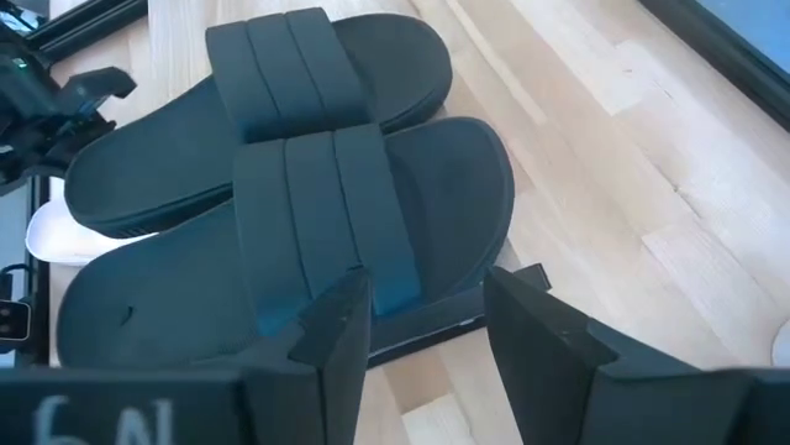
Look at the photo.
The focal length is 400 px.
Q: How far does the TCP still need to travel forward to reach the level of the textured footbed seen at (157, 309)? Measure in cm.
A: 8.1
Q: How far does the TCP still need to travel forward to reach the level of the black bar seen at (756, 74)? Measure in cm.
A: 27.1
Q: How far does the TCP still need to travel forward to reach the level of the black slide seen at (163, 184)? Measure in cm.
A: 13.2
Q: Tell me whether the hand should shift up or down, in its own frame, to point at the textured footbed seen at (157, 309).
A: down
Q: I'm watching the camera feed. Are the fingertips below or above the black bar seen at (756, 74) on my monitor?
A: below
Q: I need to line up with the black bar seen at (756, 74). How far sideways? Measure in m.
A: right by 0.301
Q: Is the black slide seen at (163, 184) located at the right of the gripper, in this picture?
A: no
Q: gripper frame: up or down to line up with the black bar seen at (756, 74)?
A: up
